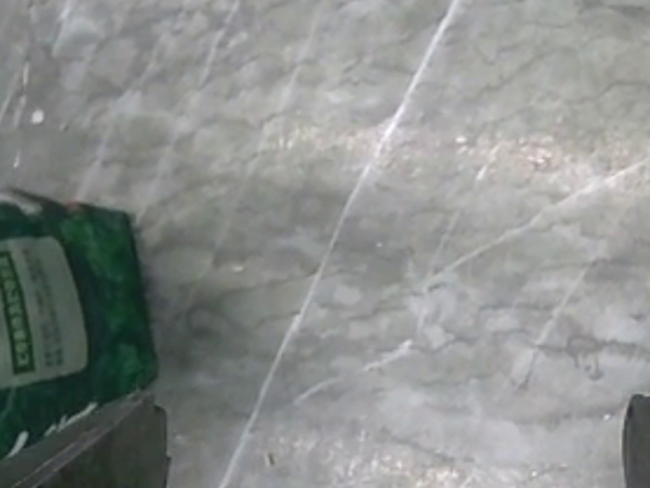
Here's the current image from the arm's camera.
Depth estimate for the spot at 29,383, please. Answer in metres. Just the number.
0.286
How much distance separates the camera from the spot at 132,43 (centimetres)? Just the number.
34.2
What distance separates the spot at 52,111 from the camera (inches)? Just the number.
14.2
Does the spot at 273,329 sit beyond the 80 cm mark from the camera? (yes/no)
no
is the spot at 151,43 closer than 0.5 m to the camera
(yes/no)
yes
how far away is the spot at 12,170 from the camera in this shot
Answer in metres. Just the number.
0.371
